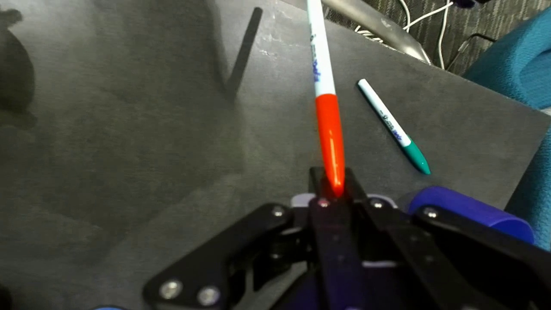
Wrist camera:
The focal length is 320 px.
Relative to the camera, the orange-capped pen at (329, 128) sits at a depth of 16 centimeters.
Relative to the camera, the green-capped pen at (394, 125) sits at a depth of 33 centimeters.
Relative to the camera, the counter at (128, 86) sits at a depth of 27 centimeters.
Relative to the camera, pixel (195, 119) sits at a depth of 29 centimeters.
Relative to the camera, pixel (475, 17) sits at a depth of 130 centimeters.
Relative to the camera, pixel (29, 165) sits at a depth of 27 centimeters.
